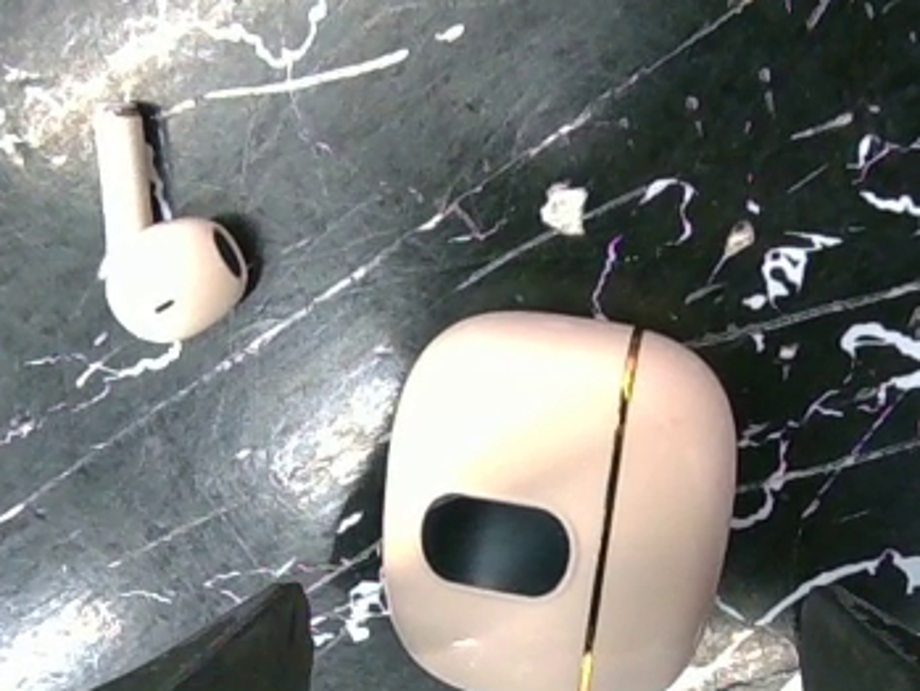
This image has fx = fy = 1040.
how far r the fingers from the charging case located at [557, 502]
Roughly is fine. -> 3cm
